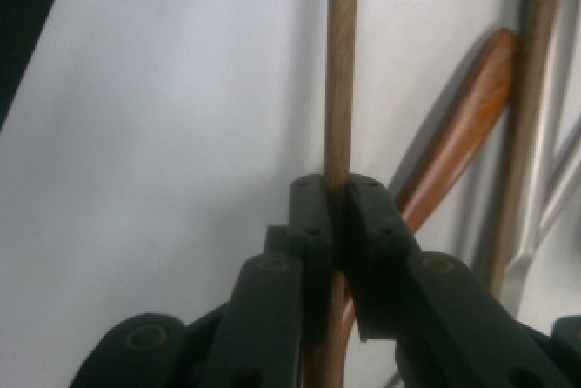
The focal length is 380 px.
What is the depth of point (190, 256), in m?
0.113
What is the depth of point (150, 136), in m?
0.103
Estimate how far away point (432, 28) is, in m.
0.115
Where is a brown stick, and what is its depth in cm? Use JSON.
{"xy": [322, 357], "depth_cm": 9.3}
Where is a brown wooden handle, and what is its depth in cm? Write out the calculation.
Location: (479, 107)
Endpoints: (444, 120), (483, 142)
Size in the image = √((483 − 444)² + (142 − 120)²) = 45 px
True size ≈ 1.4 cm
Depth = focal length × true size / size in the image = 380 × 1.4 / 45 = 11.8 cm
